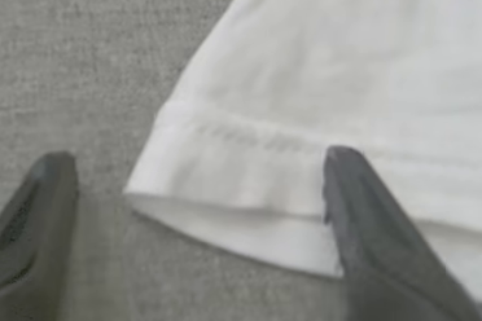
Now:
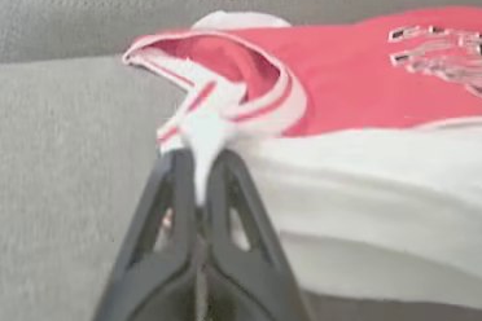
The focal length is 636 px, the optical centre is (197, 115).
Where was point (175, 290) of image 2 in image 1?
on the gripper
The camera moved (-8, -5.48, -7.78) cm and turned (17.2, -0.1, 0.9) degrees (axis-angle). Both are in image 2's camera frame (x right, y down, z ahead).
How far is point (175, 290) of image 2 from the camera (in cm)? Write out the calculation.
Same point in image 1: it moves with the camera, so can't triangulate
Depth by eye: about 7.6 cm
